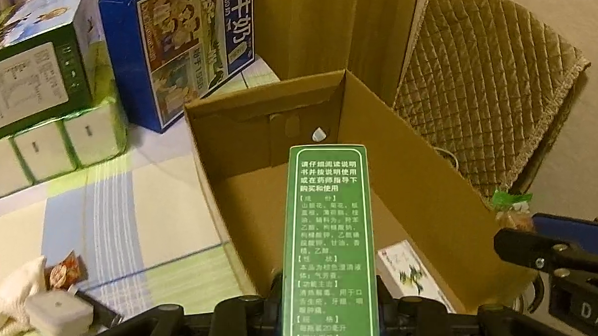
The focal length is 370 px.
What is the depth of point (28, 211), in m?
0.40
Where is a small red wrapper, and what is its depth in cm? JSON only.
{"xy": [63, 272], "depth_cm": 33.5}
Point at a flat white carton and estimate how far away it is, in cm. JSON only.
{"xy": [405, 274], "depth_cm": 37.3}
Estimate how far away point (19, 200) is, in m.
0.41
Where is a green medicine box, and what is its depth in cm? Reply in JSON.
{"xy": [328, 260], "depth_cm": 11.6}
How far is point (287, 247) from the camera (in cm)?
11.9
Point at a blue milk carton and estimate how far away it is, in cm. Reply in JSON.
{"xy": [184, 37], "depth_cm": 49.9}
